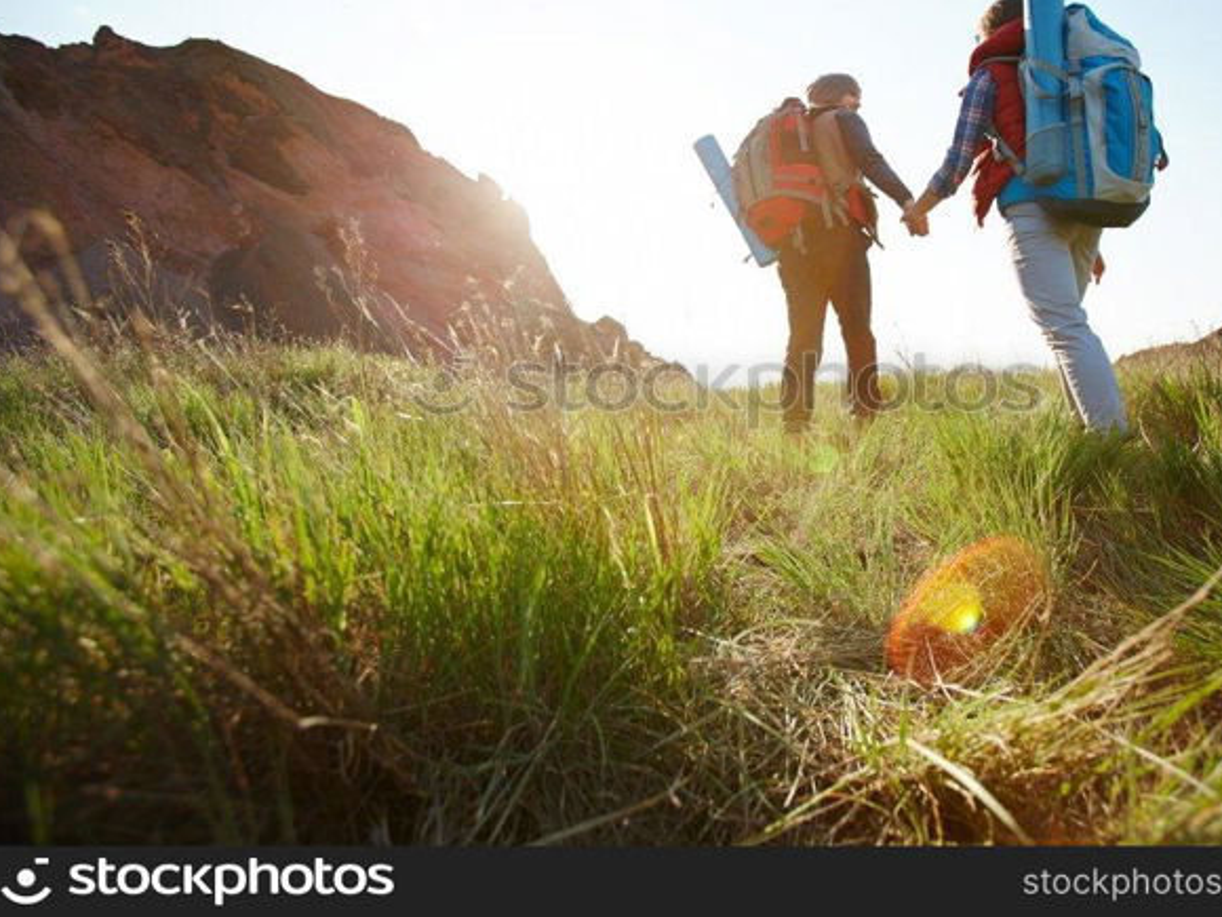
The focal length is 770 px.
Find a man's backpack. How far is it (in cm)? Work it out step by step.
Pixel: (1090, 129)
Edge pixels: (1088, 7), (1090, 224)
Apparent size = √((1090 − 1088)² + (224 − 7)²) = 217 px
True size ≈ 69.1 cm
Depth = focal length × true size / apparent size = 770 × 69.1 / 217 = 245.2 cm
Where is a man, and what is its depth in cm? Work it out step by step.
Pixel: (1029, 224)
Edge pixels: (982, 17), (1100, 426)
Apparent size = √((1100 − 982)² + (426 − 17)²) = 426 px
True size ≈ 143.8 cm
Depth = focal length × true size / apparent size = 770 × 143.8 / 426 = 259.9 cm
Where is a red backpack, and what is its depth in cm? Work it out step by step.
Pixel: (780, 173)
Edge pixels: (774, 245), (784, 98)
Apparent size = √((784 − 774)² + (245 − 98)²) = 147 px
True size ≈ 70.2 cm
Depth = focal length × true size / apparent size = 770 × 70.2 / 147 = 367.7 cm
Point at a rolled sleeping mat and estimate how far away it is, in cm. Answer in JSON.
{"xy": [1043, 81], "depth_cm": 248.2}
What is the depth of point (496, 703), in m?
1.26
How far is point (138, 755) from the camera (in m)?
1.04
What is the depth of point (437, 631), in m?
1.28
